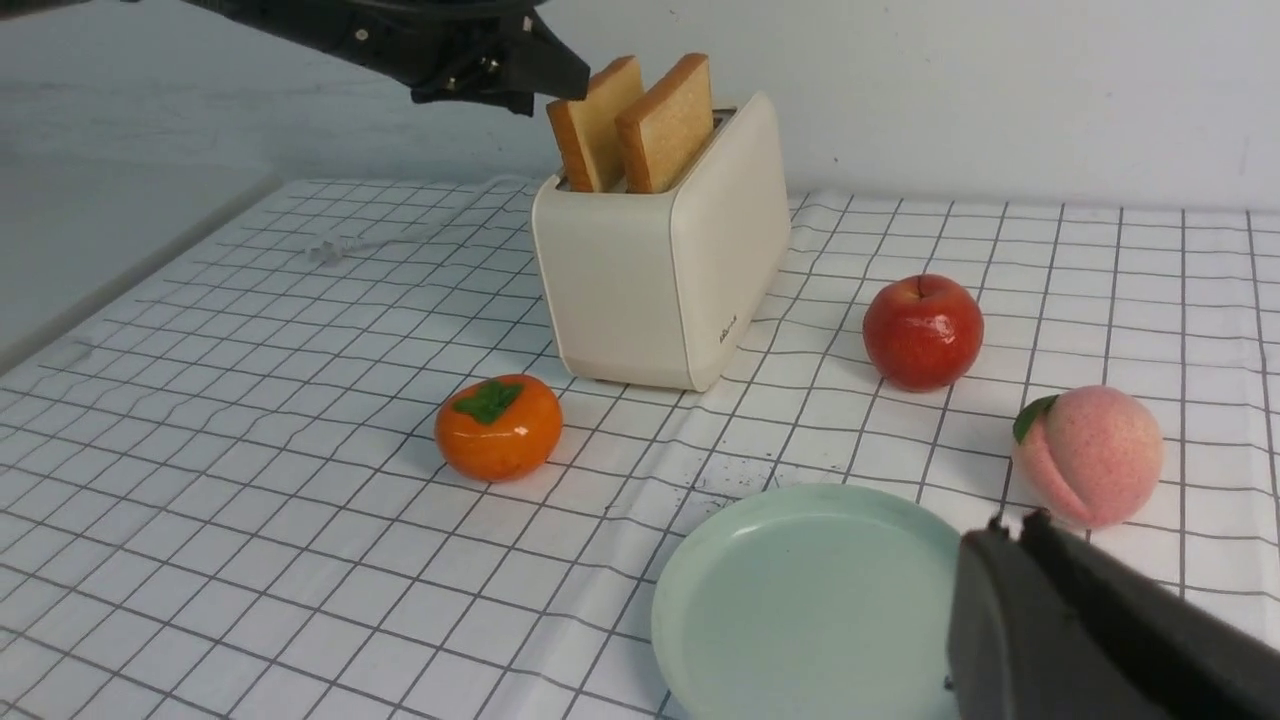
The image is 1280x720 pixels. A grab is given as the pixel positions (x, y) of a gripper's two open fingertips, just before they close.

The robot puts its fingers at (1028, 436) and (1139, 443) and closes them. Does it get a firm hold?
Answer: No

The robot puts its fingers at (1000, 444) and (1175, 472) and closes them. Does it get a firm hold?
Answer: Yes

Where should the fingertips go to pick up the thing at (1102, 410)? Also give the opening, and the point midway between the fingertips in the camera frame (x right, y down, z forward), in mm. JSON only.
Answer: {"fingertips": [[1000, 444], [1174, 447]], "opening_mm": 89, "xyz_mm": [241, 39, 515]}

